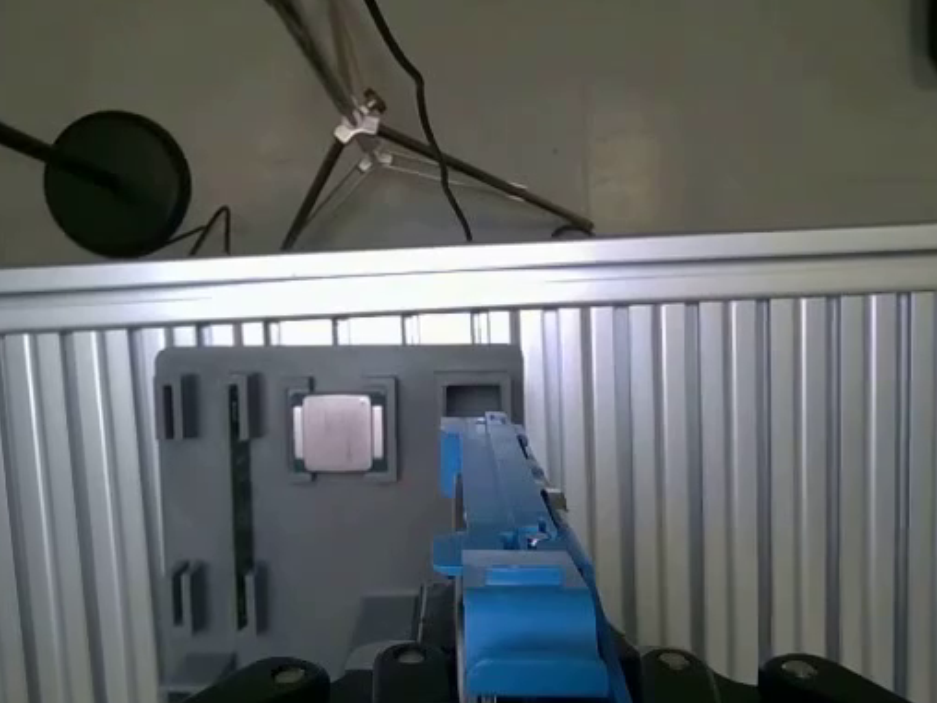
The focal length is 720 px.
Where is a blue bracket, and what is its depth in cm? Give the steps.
Position in the image: (545, 692)
Endpoints: (463, 619), (598, 597)
Apparent size = √((598 − 463)² + (619 − 597)²) = 137 px
Physical size ≈ 1.9 cm
Depth = focal length × physical size ÷ apparent size = 720 × 1.9 ÷ 137 = 10.0 cm
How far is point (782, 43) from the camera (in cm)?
116.7
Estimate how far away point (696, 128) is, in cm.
117.7
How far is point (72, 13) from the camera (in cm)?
119.3
